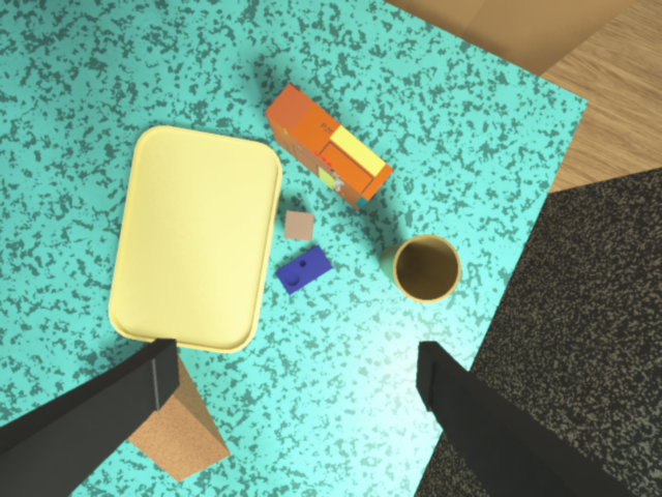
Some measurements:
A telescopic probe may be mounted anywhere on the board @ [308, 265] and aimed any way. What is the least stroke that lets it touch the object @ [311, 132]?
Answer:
3 inches.
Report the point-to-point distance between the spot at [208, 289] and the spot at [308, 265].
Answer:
6 inches.
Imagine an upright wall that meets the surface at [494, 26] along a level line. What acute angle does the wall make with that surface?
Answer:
0 degrees.
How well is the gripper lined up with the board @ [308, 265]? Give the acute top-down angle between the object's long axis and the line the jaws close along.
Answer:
33 degrees.
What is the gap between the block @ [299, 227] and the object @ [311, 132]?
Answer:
2 inches.
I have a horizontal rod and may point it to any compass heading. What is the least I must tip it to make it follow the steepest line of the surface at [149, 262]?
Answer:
0 degrees.
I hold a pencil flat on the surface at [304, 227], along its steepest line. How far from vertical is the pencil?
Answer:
90 degrees.
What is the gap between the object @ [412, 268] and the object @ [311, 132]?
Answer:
2 inches.
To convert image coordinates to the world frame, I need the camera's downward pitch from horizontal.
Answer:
88 degrees.
